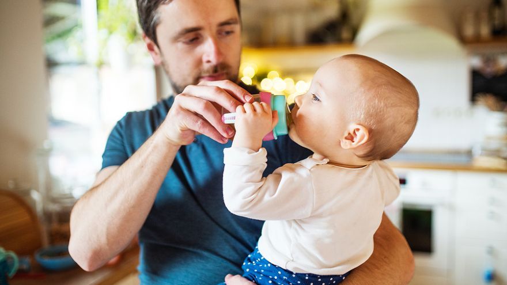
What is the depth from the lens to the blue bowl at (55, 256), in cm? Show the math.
Opposite edges: (34, 258), (72, 258)
Real span across the view ≈ 15.1 cm
Span in pixels = 72 - 34 = 38 px
Focal length ≈ 390 px
Distance = focal length * real span / span in pixels = 390 * 15.1 / 38 = 155.0 cm
